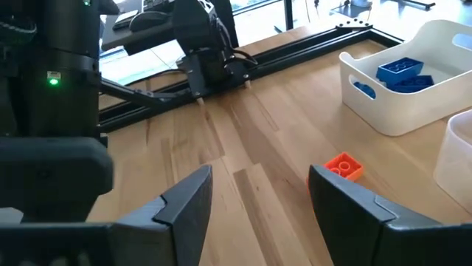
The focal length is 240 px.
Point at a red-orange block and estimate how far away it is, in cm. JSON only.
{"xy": [343, 165], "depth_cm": 30.6}
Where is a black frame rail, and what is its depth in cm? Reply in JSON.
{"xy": [146, 103], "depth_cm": 48.4}
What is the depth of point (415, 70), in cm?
37.8
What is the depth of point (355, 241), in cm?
7.1
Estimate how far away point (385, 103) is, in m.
0.32
